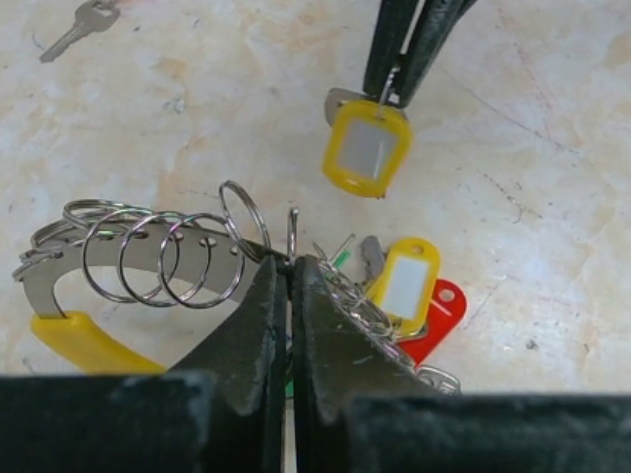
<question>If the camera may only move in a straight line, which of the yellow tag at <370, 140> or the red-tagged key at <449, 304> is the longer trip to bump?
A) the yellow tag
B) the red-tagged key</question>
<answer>B</answer>
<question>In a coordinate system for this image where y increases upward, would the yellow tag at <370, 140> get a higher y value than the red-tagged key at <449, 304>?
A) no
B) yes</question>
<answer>B</answer>
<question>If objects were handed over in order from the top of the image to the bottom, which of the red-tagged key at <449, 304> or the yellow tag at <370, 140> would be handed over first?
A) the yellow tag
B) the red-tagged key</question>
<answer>A</answer>
